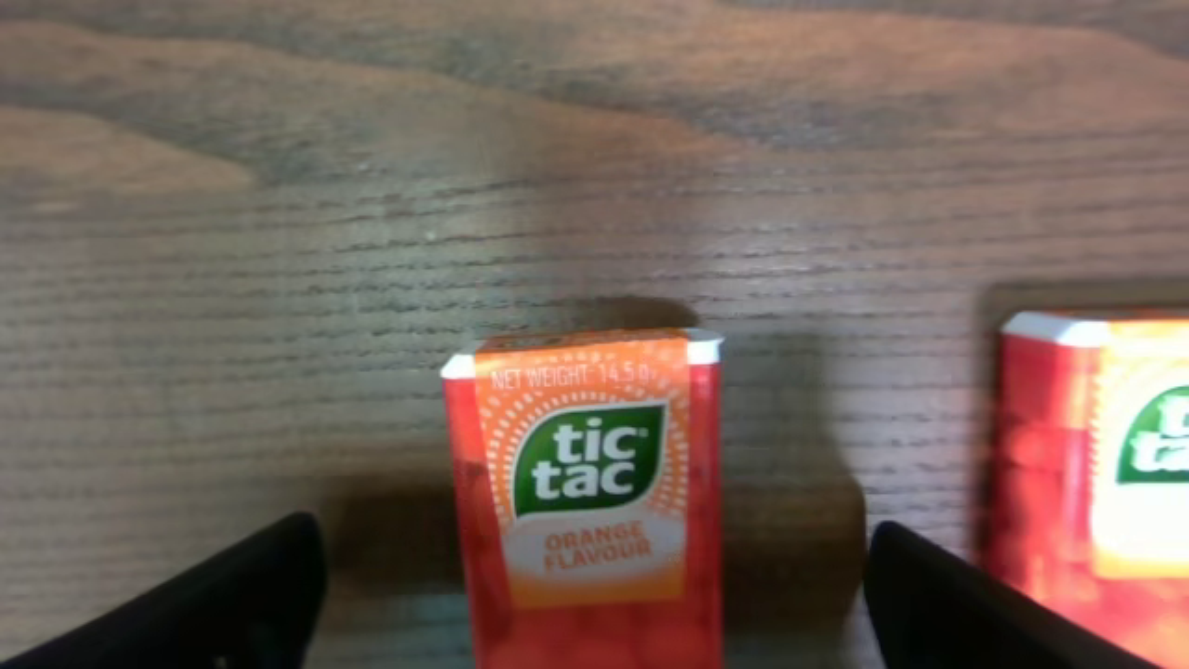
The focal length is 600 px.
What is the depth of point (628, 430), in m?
0.08
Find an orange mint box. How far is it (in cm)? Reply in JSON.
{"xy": [584, 407], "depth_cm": 8.0}
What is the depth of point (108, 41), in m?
0.09
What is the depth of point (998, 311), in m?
0.10
